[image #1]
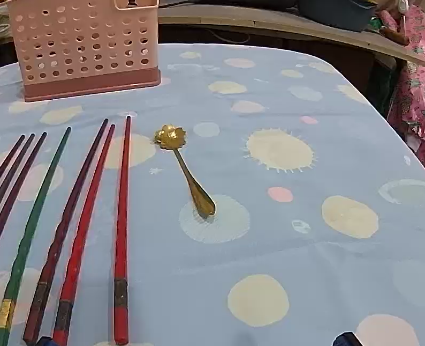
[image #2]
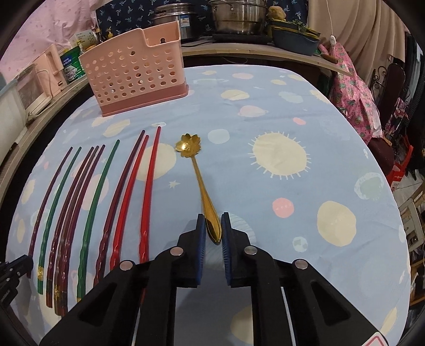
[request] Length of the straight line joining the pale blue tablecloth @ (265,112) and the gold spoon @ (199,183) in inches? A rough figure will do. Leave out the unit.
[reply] 6
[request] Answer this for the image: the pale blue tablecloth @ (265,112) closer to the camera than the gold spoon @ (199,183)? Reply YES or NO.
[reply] NO
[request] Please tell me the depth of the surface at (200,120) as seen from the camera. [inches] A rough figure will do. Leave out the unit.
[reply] 8
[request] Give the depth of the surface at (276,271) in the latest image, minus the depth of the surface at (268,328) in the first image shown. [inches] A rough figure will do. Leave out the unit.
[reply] -4
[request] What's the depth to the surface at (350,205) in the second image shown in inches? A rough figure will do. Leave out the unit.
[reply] 5
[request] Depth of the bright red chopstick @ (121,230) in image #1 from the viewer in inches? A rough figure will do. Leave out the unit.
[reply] 8
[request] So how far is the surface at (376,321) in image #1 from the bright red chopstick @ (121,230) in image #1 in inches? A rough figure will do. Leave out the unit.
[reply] 7
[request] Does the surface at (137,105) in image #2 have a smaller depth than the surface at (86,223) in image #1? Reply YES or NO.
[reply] NO
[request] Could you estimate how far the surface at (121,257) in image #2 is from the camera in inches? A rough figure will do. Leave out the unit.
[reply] 4
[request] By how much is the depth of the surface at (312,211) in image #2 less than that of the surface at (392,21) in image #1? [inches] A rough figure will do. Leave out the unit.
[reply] 34
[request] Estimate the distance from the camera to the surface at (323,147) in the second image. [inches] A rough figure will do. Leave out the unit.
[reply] 7
